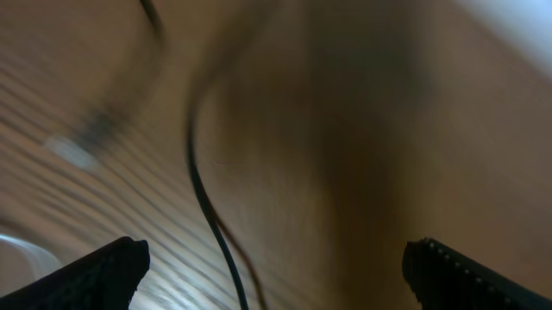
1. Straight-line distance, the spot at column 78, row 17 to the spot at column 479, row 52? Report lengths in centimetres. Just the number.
29.4
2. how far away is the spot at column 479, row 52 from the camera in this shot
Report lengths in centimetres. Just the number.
21.8
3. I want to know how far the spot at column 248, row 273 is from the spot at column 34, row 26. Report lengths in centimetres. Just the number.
21.7
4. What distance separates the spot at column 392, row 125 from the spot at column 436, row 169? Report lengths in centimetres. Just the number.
4.8
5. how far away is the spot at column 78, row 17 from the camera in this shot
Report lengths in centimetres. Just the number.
18.4
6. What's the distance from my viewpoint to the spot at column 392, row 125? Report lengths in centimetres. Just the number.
20.8
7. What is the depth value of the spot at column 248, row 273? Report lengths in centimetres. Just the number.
19.4
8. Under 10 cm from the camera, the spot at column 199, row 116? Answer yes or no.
no
